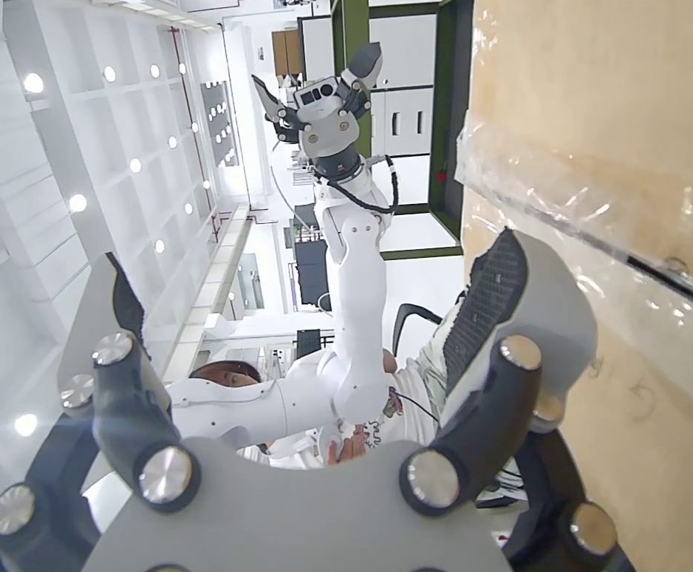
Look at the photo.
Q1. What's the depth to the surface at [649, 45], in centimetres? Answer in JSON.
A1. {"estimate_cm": 10}

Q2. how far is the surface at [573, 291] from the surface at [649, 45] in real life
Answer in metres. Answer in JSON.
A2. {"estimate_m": 0.09}

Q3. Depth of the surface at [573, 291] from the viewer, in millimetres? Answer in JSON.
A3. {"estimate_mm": 80}

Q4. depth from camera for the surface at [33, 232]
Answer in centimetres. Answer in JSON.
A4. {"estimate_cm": 358}

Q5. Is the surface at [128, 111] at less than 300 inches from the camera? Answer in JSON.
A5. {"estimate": true}

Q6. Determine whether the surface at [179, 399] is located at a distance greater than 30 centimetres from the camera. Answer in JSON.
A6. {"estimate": true}

